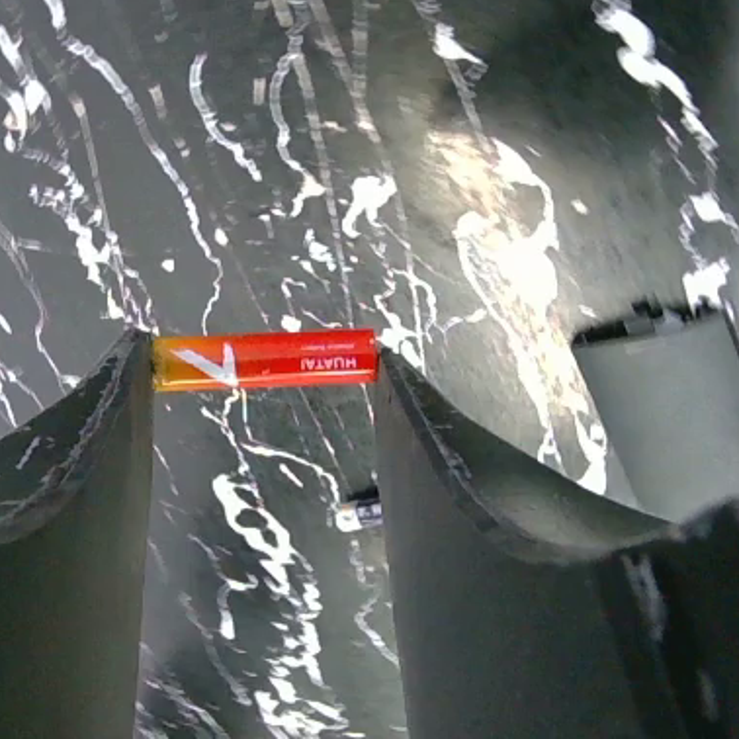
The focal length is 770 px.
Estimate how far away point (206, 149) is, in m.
0.24
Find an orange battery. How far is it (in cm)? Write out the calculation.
Position in the image: (339, 356)
Edges: (155, 365), (376, 355)
Span in the image = √((376 − 155)² + (365 − 355)²) = 221 px
Physical span ≈ 4.0 cm
Depth = focal length × physical span ÷ span in the image = 770 × 4.0 ÷ 221 = 13.9 cm
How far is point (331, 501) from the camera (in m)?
0.09
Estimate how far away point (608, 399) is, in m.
0.20
